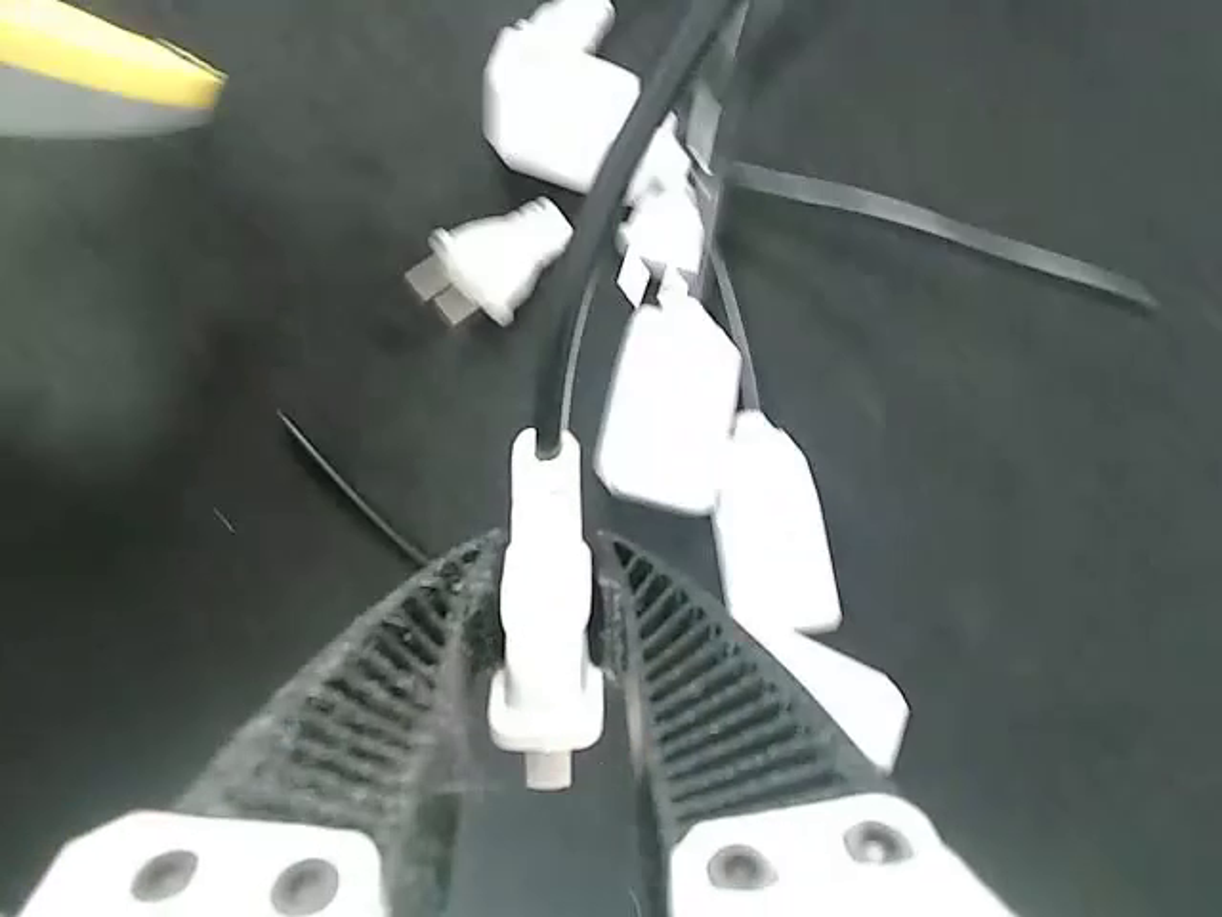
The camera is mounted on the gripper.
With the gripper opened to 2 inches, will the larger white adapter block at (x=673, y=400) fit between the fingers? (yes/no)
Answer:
Yes
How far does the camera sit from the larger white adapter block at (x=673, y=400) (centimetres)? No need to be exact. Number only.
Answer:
24
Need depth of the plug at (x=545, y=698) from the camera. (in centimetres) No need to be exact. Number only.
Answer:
12
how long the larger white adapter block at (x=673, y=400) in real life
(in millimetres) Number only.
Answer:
59
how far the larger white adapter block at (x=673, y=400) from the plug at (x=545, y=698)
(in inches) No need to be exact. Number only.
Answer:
5
